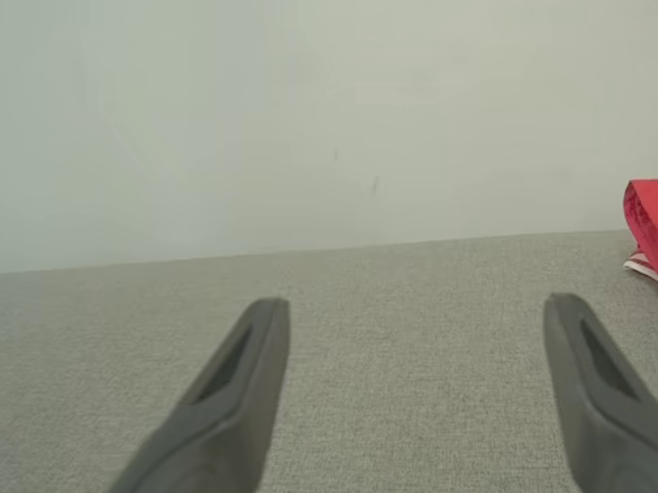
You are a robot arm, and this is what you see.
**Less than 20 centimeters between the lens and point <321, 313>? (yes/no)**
No

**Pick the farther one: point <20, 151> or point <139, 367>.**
Point <20, 151>

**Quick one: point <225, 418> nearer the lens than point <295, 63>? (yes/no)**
Yes

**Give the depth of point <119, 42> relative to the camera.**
64.7 centimeters

